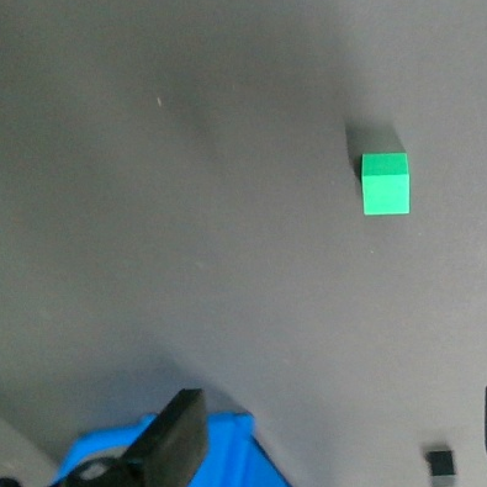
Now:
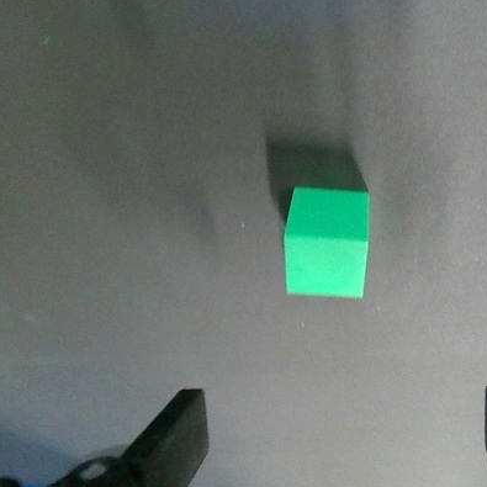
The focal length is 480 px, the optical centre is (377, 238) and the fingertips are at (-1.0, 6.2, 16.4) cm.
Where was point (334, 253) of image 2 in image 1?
[390, 184]
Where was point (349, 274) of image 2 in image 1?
[400, 197]
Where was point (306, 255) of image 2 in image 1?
[375, 187]
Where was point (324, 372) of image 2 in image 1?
[388, 289]
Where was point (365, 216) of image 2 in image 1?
[406, 164]
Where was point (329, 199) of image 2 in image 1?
[384, 158]
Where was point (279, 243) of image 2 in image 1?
[357, 189]
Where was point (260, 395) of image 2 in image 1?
[344, 313]
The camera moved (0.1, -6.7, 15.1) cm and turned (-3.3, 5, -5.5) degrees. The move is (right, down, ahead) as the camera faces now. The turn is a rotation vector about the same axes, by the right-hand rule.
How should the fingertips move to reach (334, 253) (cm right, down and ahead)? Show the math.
In image 1: (390, 184)
Lens distortion: small
Corrected for the turn = (390, 184) rotated by (3.3, -5, 5.5) degrees = (355, 155)
Shift in y = 155 - 253 = -98 px
Pixels from centre = 155 - 238 = -83 px
Depth = (focal length * move down - pixels from centre * move ahead) / shift = (480 * (-6.7) - (-83) * 15.1) / (-98) = (-3216 - (-1253.3)) / (-98) = -1962.7 / (-98) = 20.0 cm
Right of the camera = (x - centre x) * depth / focal length = (334 - 377) * 20.0 / 480 = -1.8 cm
Down from the camera = (y - centre y) * depth / focal length = (253 - 238) * 20.0 / 480 = 0.6 cm
From the fingertips = (right, down, depth) - fingertips = (-1.8, 0.6, 20.0) - (-1.0, 6.2, 16.4) = (-0.8, -5.6, 3.6) cm
Between the fingers? no
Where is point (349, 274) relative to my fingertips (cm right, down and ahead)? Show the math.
In image 1: (400, 197)
Lens distortion: small
Corrected for the turn = (400, 197) rotated by (3.3, -5, 5.5) degrees = (363, 169)
Shift in y = 169 - 274 = -105 px
Pixels from centre = 169 - 238 = -69 px
Depth = (focal length * move down - pixels from centre * move ahead) / shift = (480 * (-6.7) - (-69) * 15.1) / (-105) = (-3216 - (-1041.9)) / (-105) = -2174.1 / (-105) = 20.7 cm
Right of the camera = (x - centre x) * depth / focal length = (349 - 377) * 20.7 / 480 = -1.2 cm
Down from the camera = (y - centre y) * depth / focal length = (274 - 238) * 20.7 / 480 = 1.6 cm
From the fingertips = (right, down, depth) - fingertips = (-1.2, 1.6, 20.7) - (-1.0, 6.2, 16.4) = (-0.2, -4.6, 4.3) cm
Between the fingers? no
